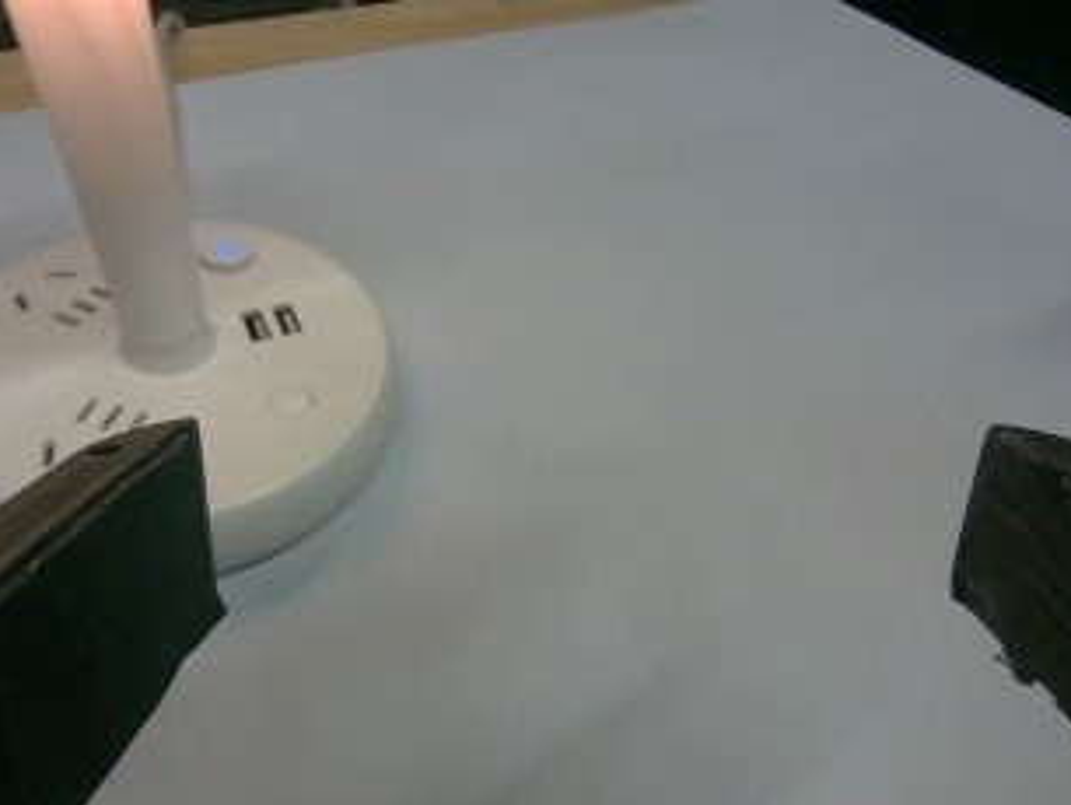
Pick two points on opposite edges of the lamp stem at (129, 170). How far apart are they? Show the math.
True size ≈ 2.2 cm
Opposite edges: (76, 190), (181, 152)
Size in pixels = √((181 - 76)² + (190 - 152)²) = 112 px
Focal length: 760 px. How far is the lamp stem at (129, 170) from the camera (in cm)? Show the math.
Depth = focal length · true size / size in pixels = 760 · 2.2 / 112 = 14.9 cm
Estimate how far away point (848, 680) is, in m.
0.20
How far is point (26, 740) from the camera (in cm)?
6.1
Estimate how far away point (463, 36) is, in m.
0.42
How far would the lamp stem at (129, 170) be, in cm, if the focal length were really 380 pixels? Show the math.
Depth = focal length · true size / size in pixels = 380 · 2.2 / 112 = 7.5 cm
